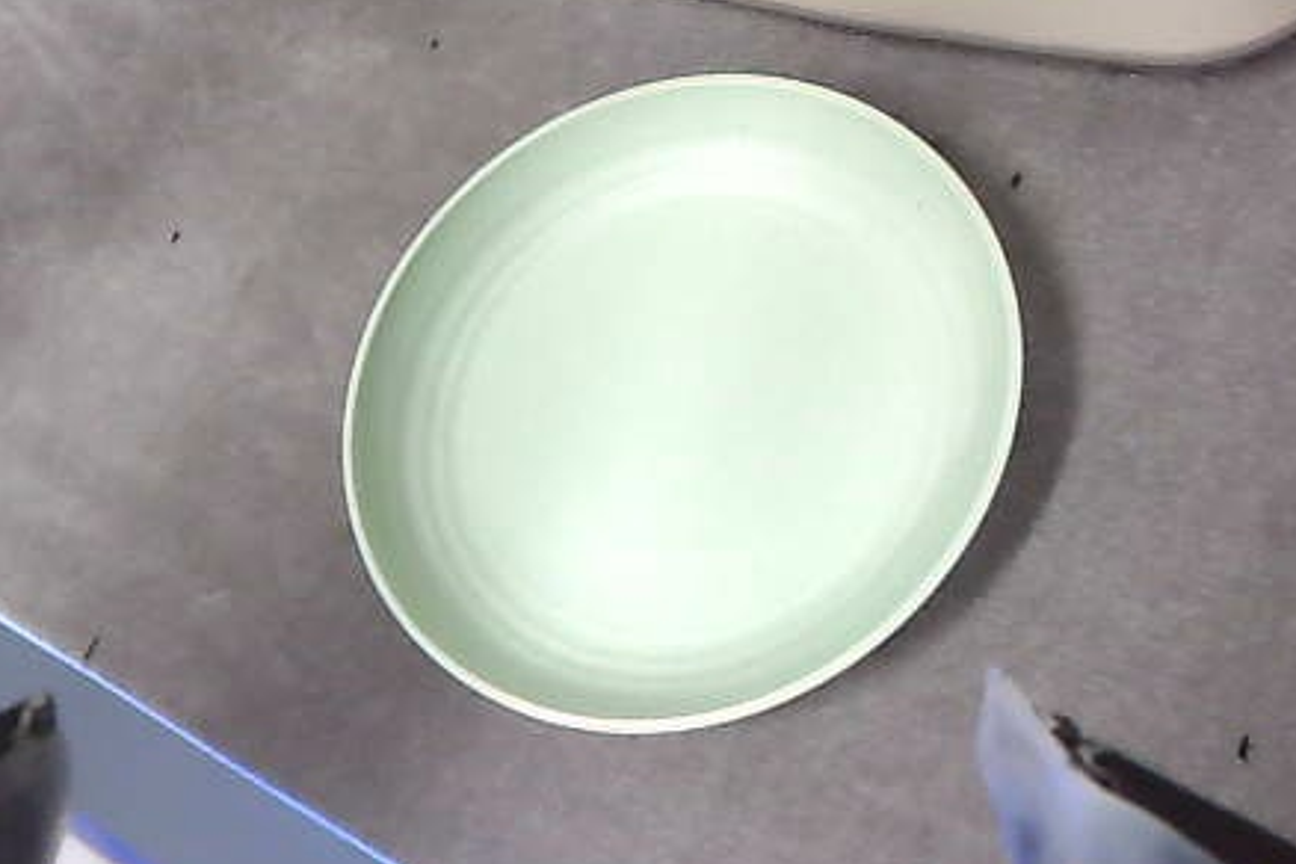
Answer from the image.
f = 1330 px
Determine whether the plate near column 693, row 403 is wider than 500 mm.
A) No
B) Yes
A
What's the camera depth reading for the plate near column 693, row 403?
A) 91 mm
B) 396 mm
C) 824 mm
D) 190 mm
B
